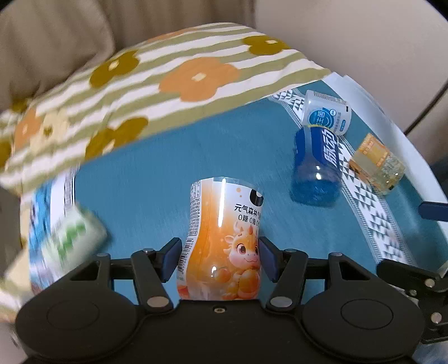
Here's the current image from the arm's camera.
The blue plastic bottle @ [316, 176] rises 6.3cm from the tabletop.
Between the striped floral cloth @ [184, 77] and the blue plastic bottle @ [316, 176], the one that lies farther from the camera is the striped floral cloth.
